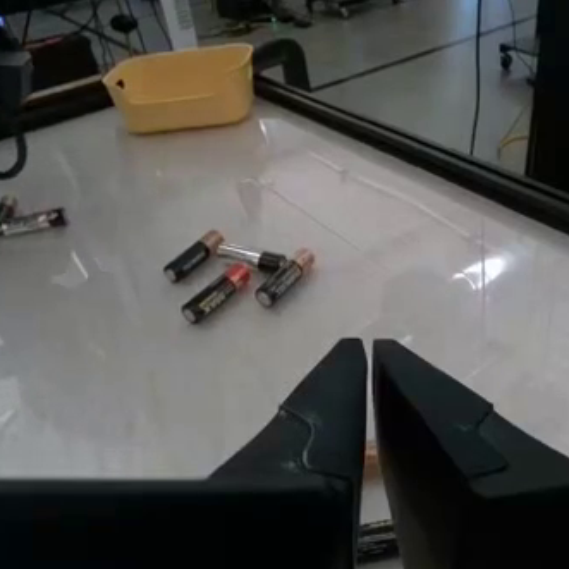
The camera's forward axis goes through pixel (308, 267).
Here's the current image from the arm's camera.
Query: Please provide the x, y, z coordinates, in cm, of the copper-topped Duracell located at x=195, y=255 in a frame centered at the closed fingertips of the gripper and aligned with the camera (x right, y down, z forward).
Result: (-9.1, -2.7, 27.3)
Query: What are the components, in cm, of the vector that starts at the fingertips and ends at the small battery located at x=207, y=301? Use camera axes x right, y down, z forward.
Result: (-7.4, 0.2, 22.5)
